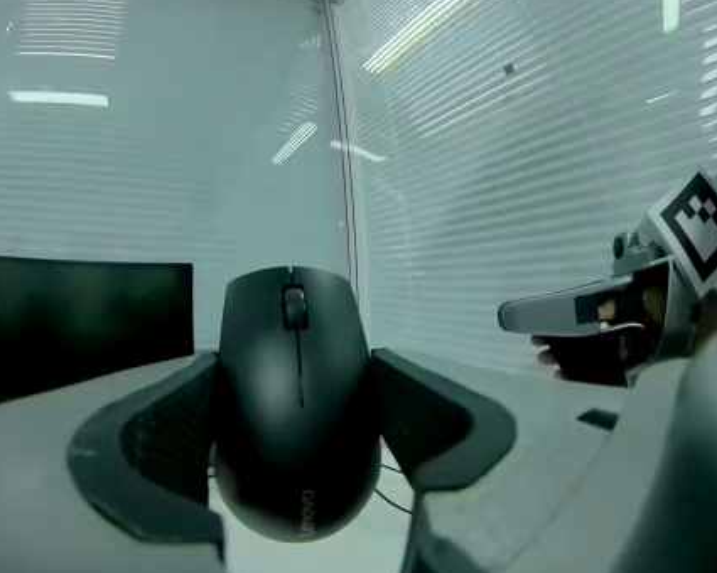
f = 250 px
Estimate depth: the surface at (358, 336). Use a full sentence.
The camera is separated from the surface at (358, 336) by 11.8 cm.
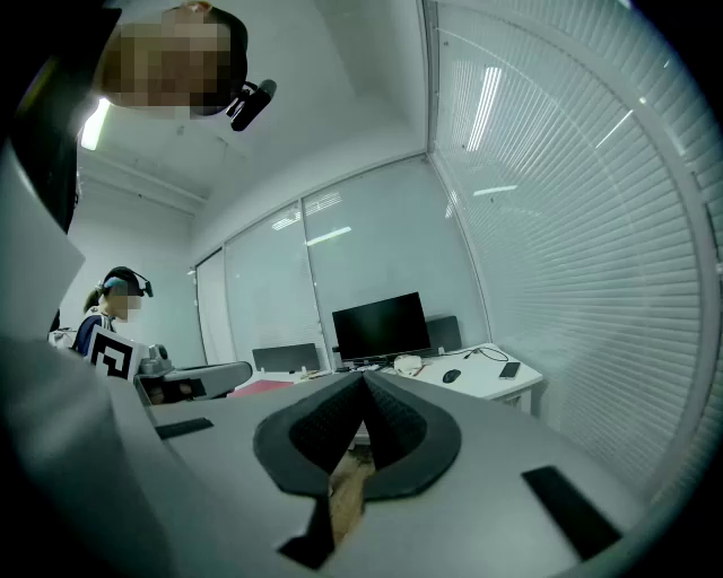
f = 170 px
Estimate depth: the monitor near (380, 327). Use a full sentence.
The camera is separated from the monitor near (380, 327) by 108.6 cm.
